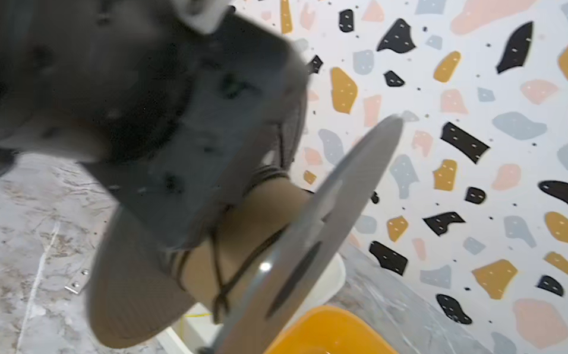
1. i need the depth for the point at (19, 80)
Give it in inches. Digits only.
2.6
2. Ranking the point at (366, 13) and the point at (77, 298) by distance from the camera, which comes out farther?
point at (366, 13)
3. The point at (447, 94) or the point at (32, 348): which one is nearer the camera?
point at (32, 348)
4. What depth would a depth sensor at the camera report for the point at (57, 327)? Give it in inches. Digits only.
15.5
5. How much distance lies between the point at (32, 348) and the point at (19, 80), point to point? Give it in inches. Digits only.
16.4
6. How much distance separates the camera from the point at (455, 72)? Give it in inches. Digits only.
20.9
